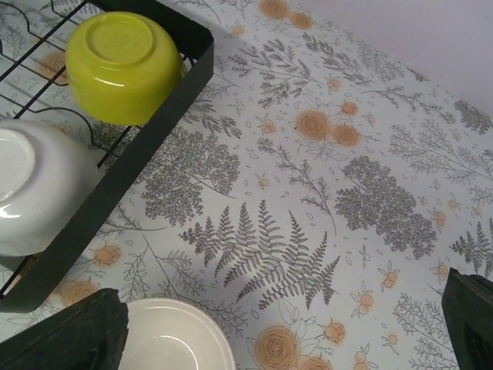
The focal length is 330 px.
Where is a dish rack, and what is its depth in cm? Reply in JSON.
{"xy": [22, 296], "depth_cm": 22.9}
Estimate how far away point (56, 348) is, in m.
0.067
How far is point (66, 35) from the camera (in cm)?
36.6
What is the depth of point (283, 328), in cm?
30.1
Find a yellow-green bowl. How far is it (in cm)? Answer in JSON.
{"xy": [122, 57], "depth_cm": 28.5}
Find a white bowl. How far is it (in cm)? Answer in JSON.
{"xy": [22, 171], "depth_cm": 23.4}
